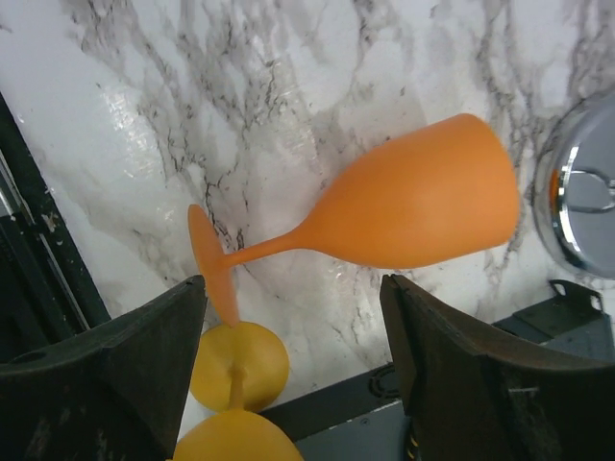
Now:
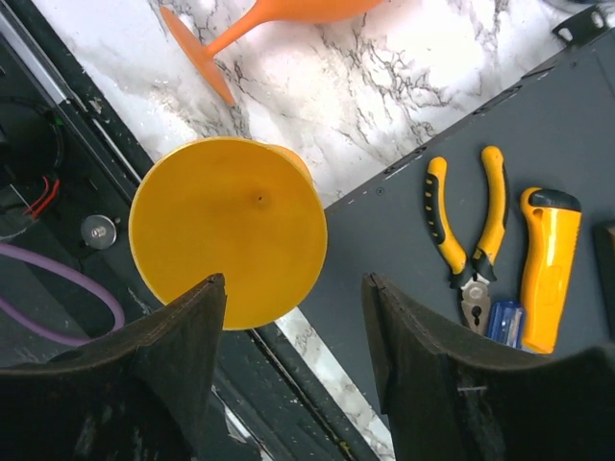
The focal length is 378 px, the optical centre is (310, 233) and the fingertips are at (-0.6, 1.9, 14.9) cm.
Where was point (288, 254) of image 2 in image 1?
out of view
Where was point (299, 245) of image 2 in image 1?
out of view
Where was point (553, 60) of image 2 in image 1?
[549, 320]
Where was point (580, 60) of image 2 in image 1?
[576, 337]
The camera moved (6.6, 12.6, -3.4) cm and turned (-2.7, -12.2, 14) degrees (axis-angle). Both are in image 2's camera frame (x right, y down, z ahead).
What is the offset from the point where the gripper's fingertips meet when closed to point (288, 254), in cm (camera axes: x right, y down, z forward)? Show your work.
In image 1: out of view, so can't triangulate
Depth ≈ 19.1 cm
Right of the camera = (x − centre x) × depth / focal length = (288 − 310) × 19.1 / 378 = -1.1 cm
Down from the camera = (y − centre y) × depth / focal length = (254 − 233) × 19.1 / 378 = 1.1 cm
From the fingertips = (right, down, depth) − fingertips = (-1.1, 1.1, 19.1) − (-0.6, 1.9, 14.9) = (-0.5, -0.8, 4.2) cm
Is that point where the fingertips would close? no
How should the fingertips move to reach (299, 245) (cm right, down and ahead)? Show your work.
In image 1: out of view, so can't triangulate
Depth ≈ 18.7 cm
Right of the camera = (x − centre x) × depth / focal length = (299 − 310) × 18.7 / 378 = -0.5 cm
Down from the camera = (y − centre y) × depth / focal length = (245 − 233) × 18.7 / 378 = 0.6 cm
From the fingertips = (right, down, depth) − fingertips = (-0.5, 0.6, 18.7) − (-0.6, 1.9, 14.9) = (0.1, -1.3, 3.8) cm
Is that point where the fingertips would close? no
